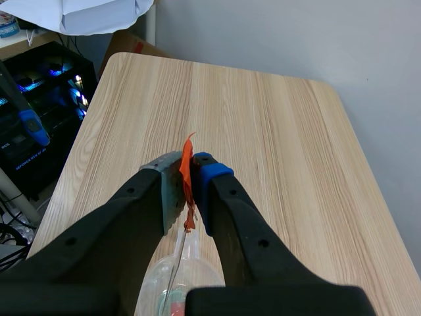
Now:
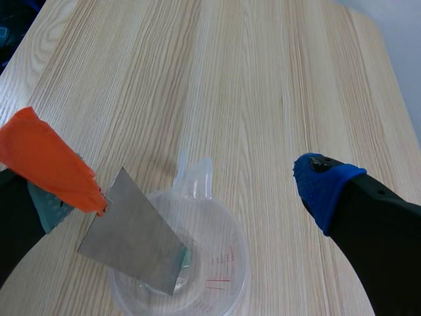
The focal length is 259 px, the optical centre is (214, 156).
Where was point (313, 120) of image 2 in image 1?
[284, 181]
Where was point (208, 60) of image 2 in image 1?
[197, 147]
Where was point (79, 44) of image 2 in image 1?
[105, 152]
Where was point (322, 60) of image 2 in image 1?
[289, 129]
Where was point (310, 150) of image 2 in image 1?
[282, 206]
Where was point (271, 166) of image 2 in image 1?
hidden
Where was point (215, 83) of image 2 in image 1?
hidden
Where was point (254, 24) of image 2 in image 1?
[231, 111]
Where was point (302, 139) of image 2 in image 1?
[276, 197]
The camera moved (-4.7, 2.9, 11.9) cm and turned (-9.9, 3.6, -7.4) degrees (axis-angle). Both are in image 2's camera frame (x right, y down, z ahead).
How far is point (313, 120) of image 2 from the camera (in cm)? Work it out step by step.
Match in image 1: (284, 181)
Lens distortion: small
Corrected for the turn = (284, 181) rotated by (9.9, -3.6, 7.4) degrees = (266, 144)
Parallax in x = 266 − 313 = -47 px
Pixels from centre = 266 − 214 = 52 px
Depth = (focal length × move right − pixels from centre × move ahead) ÷ parallax = (259 × (-4.7) − 52 × 11.9) ÷ (-47) = (-1217.3 − 618.8) ÷ (-47) = -1836.1 ÷ (-47) = 39.1 cm
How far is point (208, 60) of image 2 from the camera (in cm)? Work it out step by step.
Match in image 1: (197, 147)
Lens distortion: small
Corrected for the turn = (197, 147) rotated by (9.9, -3.6, 7.4) degrees = (184, 98)
Parallax in y = 98 − 60 = 38 px
Pixels from centre = 98 − 156 = -58 px
Depth = (focal length × move down − pixels from centre × move ahead) ÷ parallax = (259 × 2.9 − (-58) × 11.9) ÷ 38 = (751.1 − (-690.2)) ÷ 38 = 1441.3 ÷ 38 = 37.9 cm
